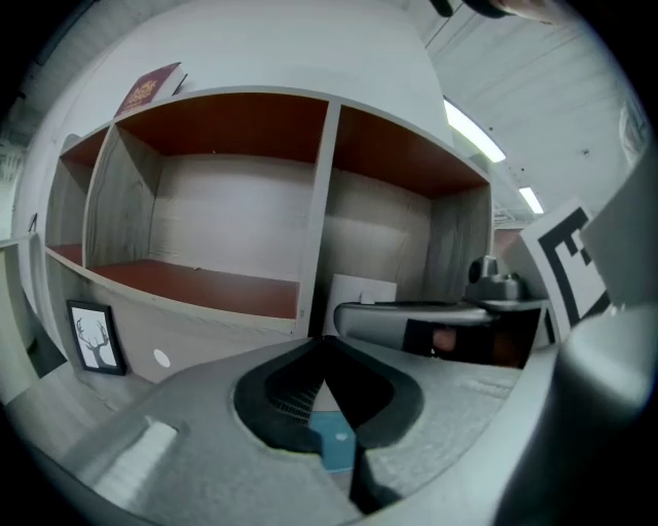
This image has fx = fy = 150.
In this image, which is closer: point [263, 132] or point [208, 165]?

point [263, 132]

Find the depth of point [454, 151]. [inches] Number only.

5.3

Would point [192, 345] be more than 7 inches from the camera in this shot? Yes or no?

yes

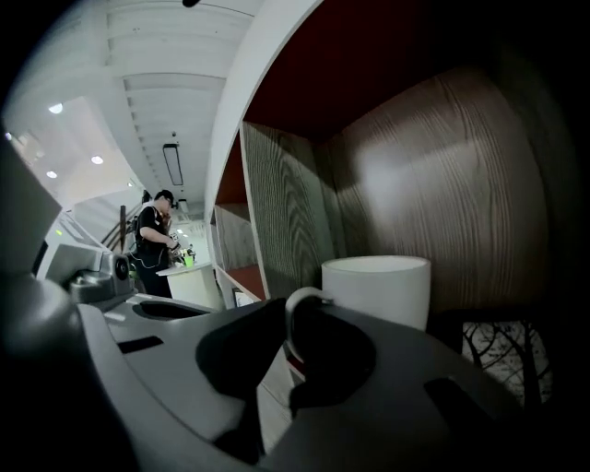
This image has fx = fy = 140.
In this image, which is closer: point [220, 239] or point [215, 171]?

point [220, 239]

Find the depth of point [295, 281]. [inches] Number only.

5.4

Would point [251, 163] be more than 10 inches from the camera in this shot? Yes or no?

no

